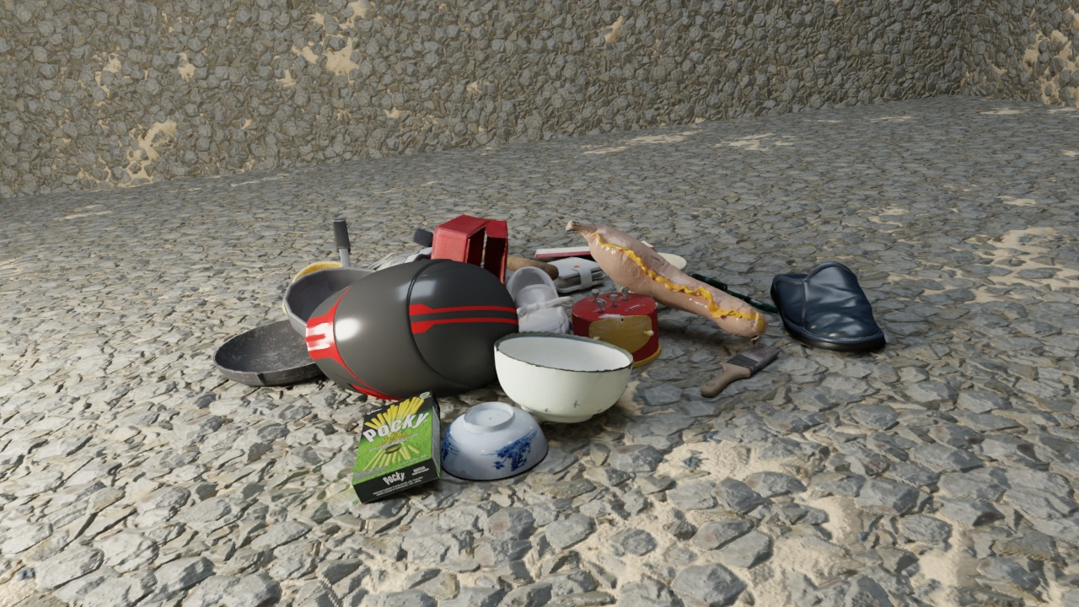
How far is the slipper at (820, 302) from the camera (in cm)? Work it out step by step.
Edges: (773, 278), (884, 345)
Actual span across the line of sight ≈ 17.6 cm
Span in the image = √((884 − 773)² + (345 − 278)²) = 130 px
Focal length ≈ 770 px
Depth = focal length × actual span ÷ span in the image = 770 × 17.6 ÷ 130 = 104.2 cm
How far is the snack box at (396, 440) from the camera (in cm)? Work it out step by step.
Edges: (431, 392), (362, 502)
Actual span across the line of sight ≈ 13.5 cm
Span in the image = √((431 − 362)² + (502 − 392)²) = 130 px
Depth = focal length × actual span ÷ span in the image = 770 × 13.5 ÷ 130 = 80.0 cm
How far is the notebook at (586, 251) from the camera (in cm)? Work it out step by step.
Edges: (535, 254), (653, 245)
Actual span across the line of sight ≈ 21.6 cm
Span in the image = √((653 − 535)² + (254 − 245)²) = 118 px
Depth = focal length × actual span ÷ span in the image = 770 × 21.6 ÷ 118 = 140.9 cm
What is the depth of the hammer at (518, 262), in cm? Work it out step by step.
Edges: (412, 234), (555, 274)
Actual span across the line of sight ≈ 25.6 cm
Span in the image = √((555 − 412)² + (274 − 234)²) = 148 px
Depth = focal length × actual span ÷ span in the image = 770 × 25.6 ÷ 148 = 133.2 cm
